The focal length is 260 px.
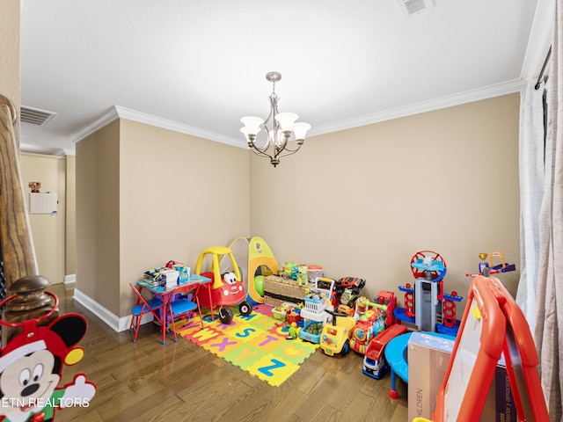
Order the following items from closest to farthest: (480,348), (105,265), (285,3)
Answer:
(480,348), (285,3), (105,265)

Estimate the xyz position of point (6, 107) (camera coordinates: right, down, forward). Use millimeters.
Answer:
(-582, -219, 544)

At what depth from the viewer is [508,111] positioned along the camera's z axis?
95.0 inches

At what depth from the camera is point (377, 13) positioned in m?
1.54

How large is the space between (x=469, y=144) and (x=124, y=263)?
12.9 feet

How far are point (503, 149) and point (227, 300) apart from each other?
332 centimetres

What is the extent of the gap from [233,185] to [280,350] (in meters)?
2.62

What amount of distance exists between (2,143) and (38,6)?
1.62 m

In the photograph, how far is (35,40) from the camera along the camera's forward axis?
1.74m

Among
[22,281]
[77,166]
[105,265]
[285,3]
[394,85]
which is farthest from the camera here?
[77,166]

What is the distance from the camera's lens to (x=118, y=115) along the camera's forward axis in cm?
293

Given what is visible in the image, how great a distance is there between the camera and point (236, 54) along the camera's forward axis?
6.30 ft

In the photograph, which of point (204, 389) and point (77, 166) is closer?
point (204, 389)

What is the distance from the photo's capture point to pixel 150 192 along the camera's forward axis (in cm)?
322

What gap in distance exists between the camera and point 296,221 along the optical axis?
12.9ft

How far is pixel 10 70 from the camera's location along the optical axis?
2.65 feet

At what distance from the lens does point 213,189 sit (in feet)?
13.0

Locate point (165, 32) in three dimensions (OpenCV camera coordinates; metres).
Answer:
(-0.76, -1.17, 1.69)

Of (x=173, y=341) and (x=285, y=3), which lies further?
(x=173, y=341)

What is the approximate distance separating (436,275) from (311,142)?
2302 mm

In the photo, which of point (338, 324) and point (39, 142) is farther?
point (39, 142)

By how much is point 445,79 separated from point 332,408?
9.39 feet

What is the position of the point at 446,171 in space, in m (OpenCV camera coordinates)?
(1.74, -0.41, 2.72)
